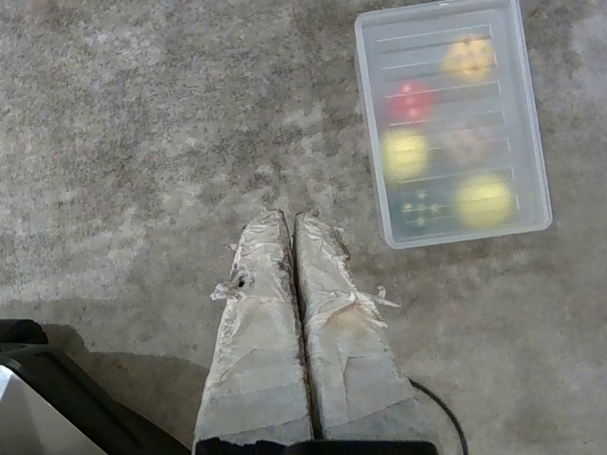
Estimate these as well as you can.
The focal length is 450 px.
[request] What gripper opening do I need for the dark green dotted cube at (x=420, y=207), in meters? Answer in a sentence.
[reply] The width of the dark green dotted cube at (x=420, y=207) is 0.046 m.
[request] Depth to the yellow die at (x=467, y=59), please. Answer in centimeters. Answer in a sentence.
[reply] The yellow die at (x=467, y=59) appears at a camera distance of 52.7 cm.
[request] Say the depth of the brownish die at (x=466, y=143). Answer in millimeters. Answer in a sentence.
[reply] From where the picture was taken, the brownish die at (x=466, y=143) is about 529 mm away.
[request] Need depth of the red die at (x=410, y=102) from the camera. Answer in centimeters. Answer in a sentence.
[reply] The estimated depth of the red die at (x=410, y=102) from the camera is 53.2 cm.
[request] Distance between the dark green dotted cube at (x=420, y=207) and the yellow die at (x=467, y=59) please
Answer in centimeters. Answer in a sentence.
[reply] The estimated distance from the yellow die at (x=467, y=59) to the dark green dotted cube at (x=420, y=207) is 18.3 cm.
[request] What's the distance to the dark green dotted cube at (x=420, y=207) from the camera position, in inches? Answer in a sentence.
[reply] The range from the camera to the dark green dotted cube at (x=420, y=207) is 20.9 in.
